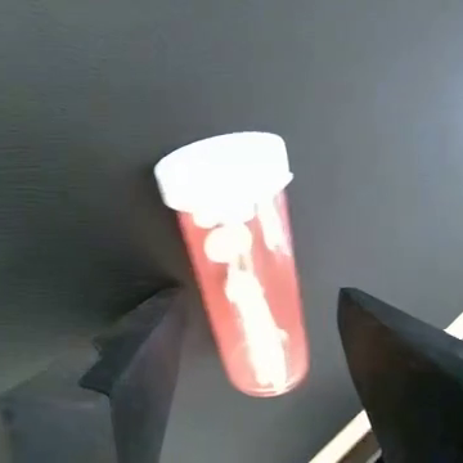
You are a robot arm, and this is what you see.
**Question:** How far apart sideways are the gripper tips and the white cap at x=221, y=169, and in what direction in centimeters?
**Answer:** 0.9 centimetres left

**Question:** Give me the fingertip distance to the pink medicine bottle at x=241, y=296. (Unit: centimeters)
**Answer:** 1.3 centimetres

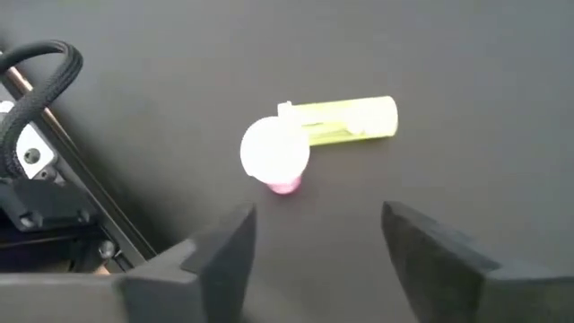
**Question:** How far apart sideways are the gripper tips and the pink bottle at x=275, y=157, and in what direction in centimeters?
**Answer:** 1.5 centimetres left

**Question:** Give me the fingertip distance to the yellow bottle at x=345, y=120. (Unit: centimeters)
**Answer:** 7.1 centimetres

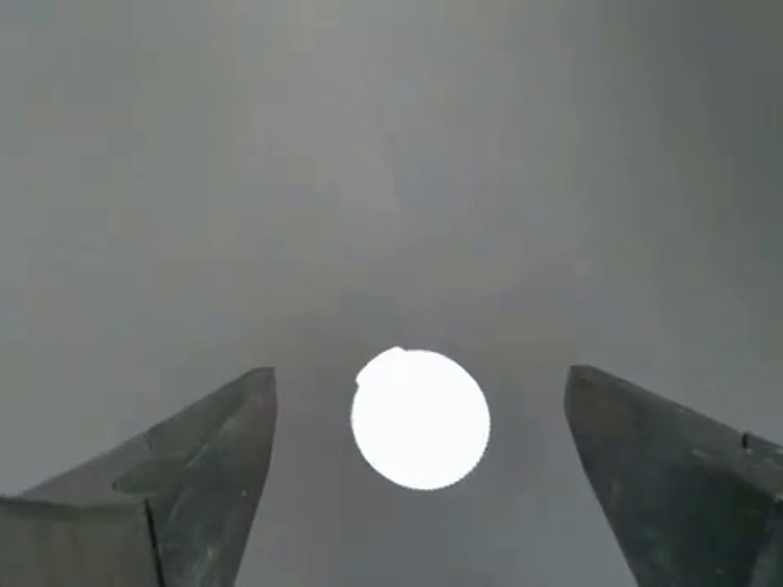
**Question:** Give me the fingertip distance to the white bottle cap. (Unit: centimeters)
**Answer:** 0.7 centimetres

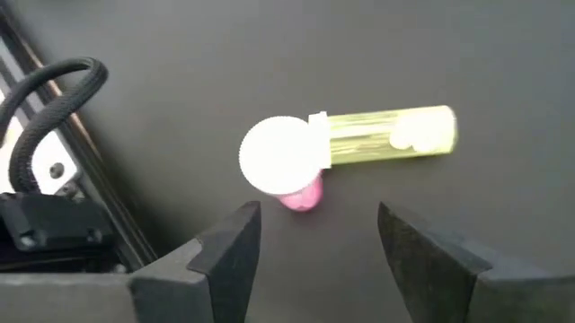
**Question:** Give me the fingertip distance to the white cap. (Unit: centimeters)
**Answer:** 3.1 centimetres

